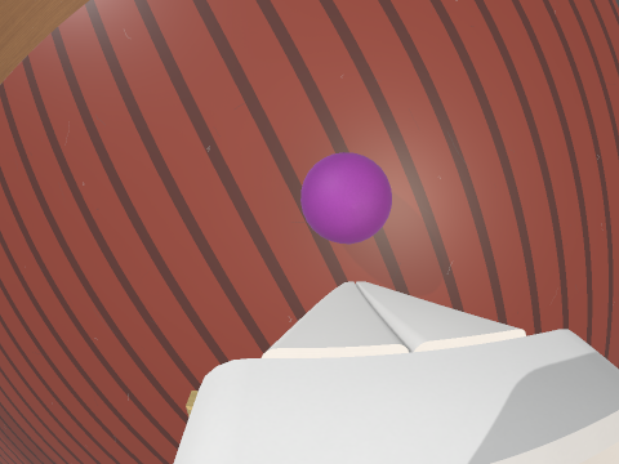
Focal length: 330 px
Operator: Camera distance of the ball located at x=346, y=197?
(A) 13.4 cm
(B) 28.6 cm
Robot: A
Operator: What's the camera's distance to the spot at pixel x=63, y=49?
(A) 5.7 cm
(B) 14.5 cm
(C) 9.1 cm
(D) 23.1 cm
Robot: B
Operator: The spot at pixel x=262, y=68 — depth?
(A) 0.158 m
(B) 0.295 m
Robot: A
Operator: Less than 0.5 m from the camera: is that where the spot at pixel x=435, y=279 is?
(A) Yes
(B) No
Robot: A
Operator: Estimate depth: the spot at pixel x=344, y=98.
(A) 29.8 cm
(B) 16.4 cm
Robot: B
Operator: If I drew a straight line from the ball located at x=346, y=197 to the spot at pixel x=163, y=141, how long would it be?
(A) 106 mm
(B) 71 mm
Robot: A
